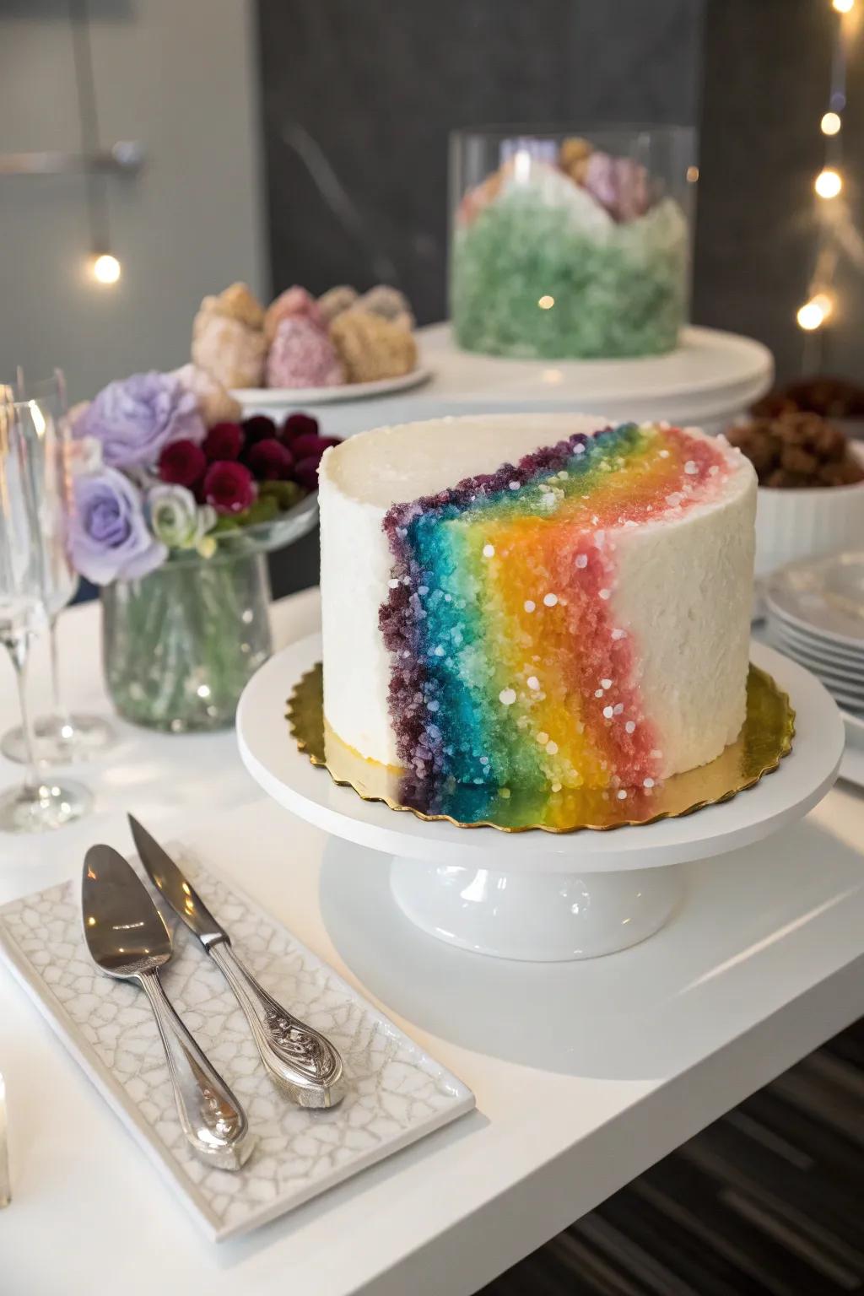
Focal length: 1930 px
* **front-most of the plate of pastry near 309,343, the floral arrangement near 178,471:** The floral arrangement
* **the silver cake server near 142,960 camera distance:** 97 centimetres
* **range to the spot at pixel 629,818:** 95 centimetres
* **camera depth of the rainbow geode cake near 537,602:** 94 centimetres
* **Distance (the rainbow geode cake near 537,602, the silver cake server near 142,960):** 27 centimetres
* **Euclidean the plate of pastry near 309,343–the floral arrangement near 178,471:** 44 centimetres
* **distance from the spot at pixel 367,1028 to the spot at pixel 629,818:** 16 centimetres
